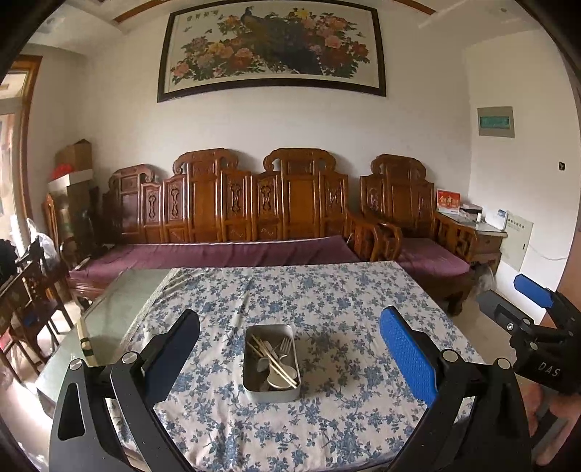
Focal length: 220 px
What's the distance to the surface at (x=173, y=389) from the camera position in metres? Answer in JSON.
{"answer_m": 0.40}
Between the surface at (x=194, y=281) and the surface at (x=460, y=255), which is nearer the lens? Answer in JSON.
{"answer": "surface at (x=194, y=281)"}
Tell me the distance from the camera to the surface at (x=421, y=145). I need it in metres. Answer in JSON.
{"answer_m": 1.51}
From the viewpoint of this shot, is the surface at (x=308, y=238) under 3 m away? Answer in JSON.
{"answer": true}
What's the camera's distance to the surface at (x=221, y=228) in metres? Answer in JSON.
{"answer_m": 1.56}
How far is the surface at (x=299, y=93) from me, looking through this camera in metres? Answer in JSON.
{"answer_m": 1.36}
